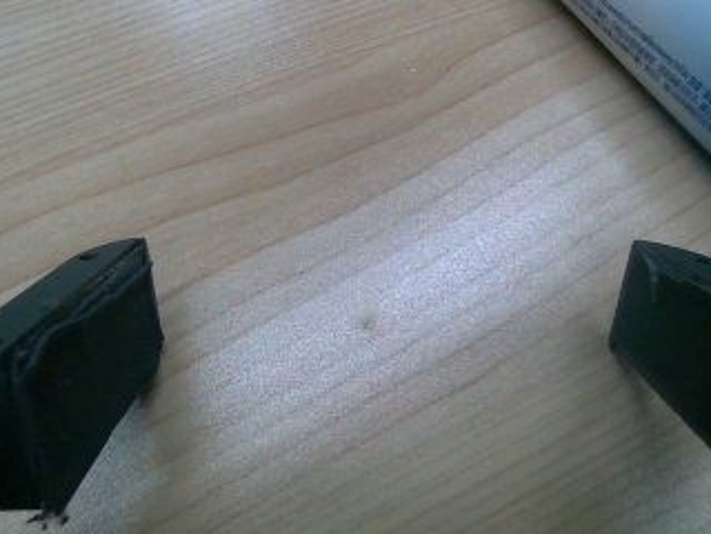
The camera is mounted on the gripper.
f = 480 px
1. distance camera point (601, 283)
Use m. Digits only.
0.106
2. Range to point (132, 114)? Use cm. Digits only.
12.1
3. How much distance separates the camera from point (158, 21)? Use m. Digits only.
0.134
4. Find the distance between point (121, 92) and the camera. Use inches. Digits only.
4.9
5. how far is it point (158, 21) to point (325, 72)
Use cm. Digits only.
5.0
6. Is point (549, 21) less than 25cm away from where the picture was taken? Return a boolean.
true
